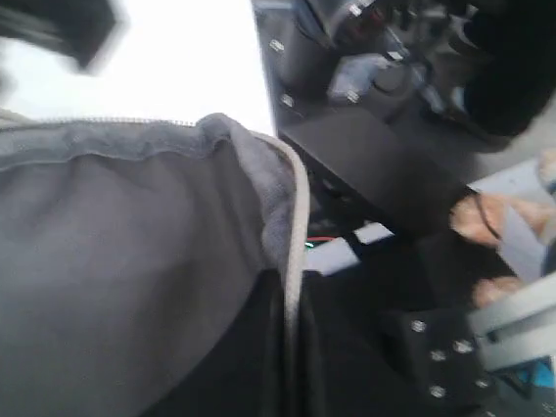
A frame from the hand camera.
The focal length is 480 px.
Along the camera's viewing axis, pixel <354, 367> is 7.7 cm out.
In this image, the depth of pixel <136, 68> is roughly 48.5 cm.
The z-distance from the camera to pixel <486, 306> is 33.7 cm.
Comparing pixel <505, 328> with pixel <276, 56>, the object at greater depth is pixel <276, 56>.
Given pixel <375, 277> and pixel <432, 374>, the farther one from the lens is pixel <375, 277>.
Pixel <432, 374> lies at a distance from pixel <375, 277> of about 19.2 cm.
